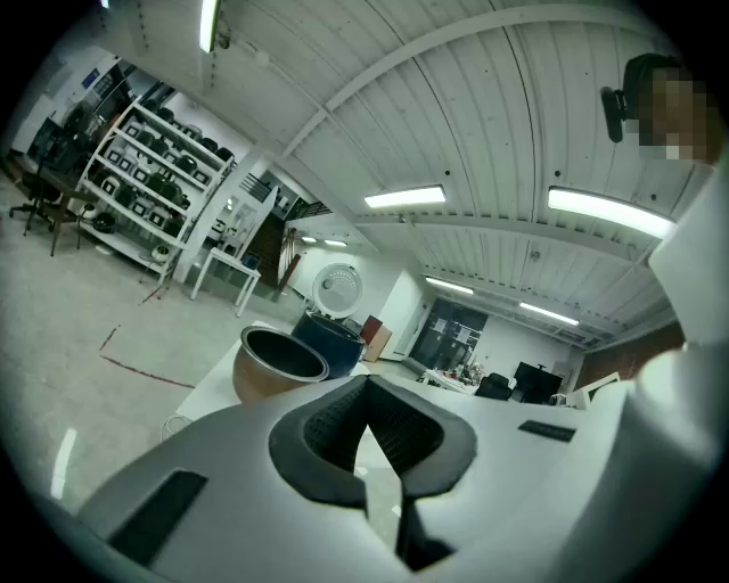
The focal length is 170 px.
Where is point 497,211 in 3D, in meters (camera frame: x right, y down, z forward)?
(1.649, -1.008, 1.739)

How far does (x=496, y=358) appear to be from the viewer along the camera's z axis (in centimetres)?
384.6

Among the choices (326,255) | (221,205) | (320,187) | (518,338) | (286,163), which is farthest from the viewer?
(326,255)

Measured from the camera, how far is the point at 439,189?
5.011ft

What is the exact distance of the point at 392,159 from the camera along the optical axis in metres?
1.892

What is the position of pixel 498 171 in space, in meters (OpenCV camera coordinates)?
(1.347, -1.224, 1.279)

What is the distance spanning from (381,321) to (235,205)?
22.109 ft

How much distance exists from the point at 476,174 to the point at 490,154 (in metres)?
0.307

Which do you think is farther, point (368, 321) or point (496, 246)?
point (368, 321)

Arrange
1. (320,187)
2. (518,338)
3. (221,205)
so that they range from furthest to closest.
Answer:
(518,338) > (320,187) > (221,205)

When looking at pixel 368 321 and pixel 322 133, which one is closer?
pixel 322 133

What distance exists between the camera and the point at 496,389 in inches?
76.93

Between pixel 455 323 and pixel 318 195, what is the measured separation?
4.995 m

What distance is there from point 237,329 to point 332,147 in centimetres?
293.0

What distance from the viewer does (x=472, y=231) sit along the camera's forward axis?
233.5cm

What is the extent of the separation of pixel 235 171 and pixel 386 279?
3.778 meters

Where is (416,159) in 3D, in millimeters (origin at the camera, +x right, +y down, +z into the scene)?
(602, -1573, 1721)

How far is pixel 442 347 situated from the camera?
481.5 centimetres

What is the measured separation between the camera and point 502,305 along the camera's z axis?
142.83 inches

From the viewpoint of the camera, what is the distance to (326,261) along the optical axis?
19.112 feet

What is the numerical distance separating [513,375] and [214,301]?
6702 millimetres

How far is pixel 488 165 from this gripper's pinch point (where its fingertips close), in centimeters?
216.5

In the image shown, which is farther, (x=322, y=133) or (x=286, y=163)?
(x=286, y=163)

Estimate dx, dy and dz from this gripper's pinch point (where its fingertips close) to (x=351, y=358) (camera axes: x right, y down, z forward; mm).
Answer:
(-61, 190, 490)

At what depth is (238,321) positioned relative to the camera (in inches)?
86.70

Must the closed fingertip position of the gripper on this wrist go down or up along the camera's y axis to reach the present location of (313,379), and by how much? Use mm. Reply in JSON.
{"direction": "down", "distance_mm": 131}

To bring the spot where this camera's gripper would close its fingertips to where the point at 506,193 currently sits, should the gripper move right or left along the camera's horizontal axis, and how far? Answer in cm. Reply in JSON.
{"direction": "right", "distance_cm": 154.9}
